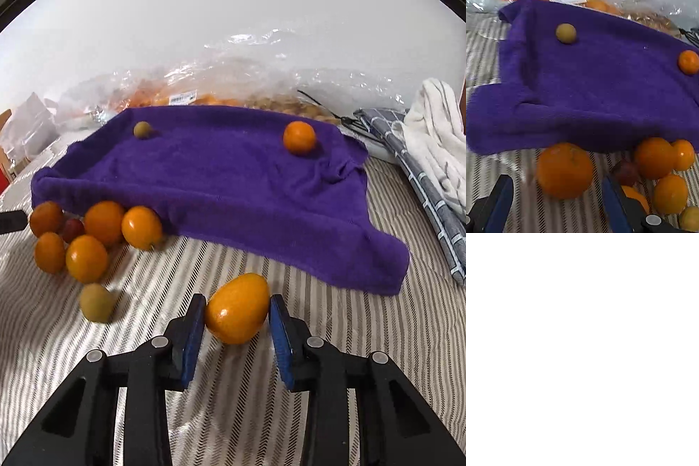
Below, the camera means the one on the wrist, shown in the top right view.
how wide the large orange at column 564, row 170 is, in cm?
4.0 centimeters
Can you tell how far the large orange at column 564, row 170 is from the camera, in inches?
5.3 inches
